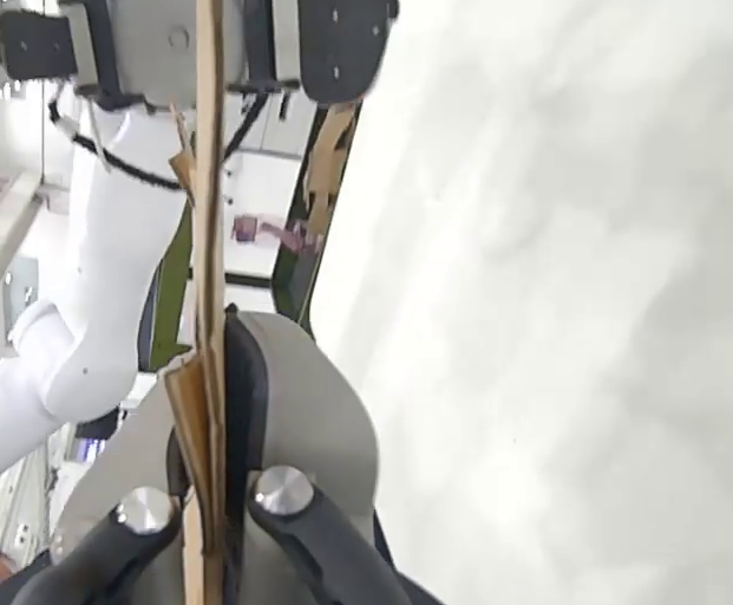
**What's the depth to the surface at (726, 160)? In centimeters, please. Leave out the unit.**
24.5

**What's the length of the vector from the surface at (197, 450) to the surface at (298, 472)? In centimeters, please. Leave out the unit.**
1.9

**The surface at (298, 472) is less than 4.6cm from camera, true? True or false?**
False

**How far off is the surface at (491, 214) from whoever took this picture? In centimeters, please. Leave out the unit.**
38.5

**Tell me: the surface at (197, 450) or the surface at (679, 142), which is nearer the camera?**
surface at (197, 450)

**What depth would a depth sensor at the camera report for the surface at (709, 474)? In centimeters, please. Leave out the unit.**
23.3

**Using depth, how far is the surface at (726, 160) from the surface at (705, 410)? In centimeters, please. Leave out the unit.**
9.7

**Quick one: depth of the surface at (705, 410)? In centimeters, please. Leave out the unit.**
23.9

